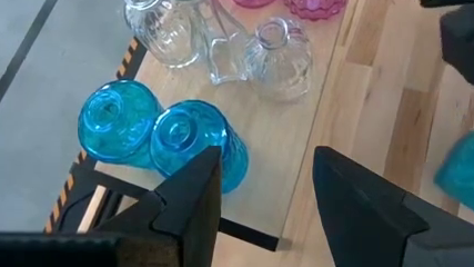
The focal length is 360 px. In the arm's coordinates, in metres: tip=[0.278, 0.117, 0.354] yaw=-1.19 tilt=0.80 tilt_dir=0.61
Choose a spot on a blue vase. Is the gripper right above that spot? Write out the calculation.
Blue vase: at (120, 112)
Spot straight below the gripper: (320, 236)
Offset right in the image ≈ -0.134 m
Offset up in the image ≈ 0.077 m
Image right, in the arm's axes = (cos(yaw), sin(yaw)) = (cos(-1.19), sin(-1.19)) = (0.372, -0.928)
Image up, in the arm's axes = (-sin(yaw), cos(yaw)) = (0.928, 0.372)
Move = offset right · image right + offset up · image up = -0.134 · (0.372, -0.928) + 0.077 · (0.928, 0.372) = (0.022, 0.153) m
Goal = tip + move = (0.278, 0.117) + (0.022, 0.153) = (0.300, 0.270) m
Length of the move = √(0.022² + 0.153²) = 0.155 m
Lined up (within 0.02 m)? 0.155 ≥ 0.02, so no
